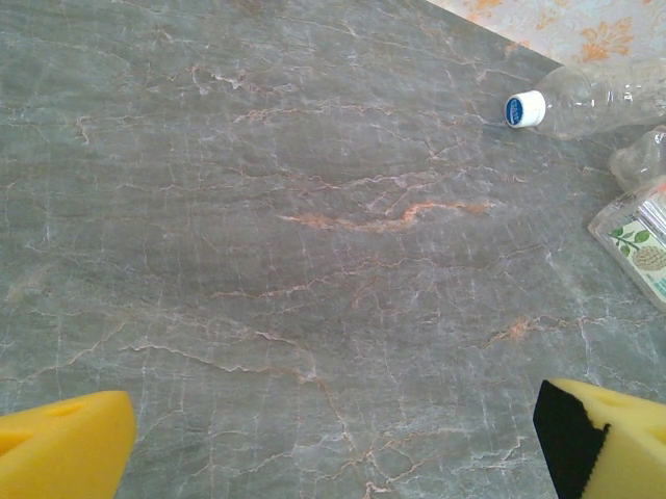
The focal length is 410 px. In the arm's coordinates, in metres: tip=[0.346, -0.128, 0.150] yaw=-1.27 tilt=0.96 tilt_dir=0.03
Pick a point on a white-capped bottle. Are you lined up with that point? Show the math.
White-capped bottle: pixel (584, 99)
Going straight down, the gripper lands at: (242, 430)
Error right in the picture ≈ 0.270 m
Error up in the picture ≈ 0.268 m
Picture right, in the arm's axes = (cos(yaw), sin(yaw)) = (cos(-1.27), sin(-1.27)) = (0.296, -0.955)
Picture up, in the arm's axes = (-sin(yaw), cos(yaw)) = (0.955, 0.296)
Move = error right × picture right + error up × picture up = 0.270 × (0.296, -0.955) + 0.268 × (0.955, 0.296) = (0.336, -0.179) m
Goal = tip + move = (0.346, -0.128) + (0.336, -0.179) = (0.682, -0.307) m
Length of the move = √(0.336² + (-0.179)²) = 0.381 m
Lined up (within 0.02 m)? 0.381 ≥ 0.02, so no
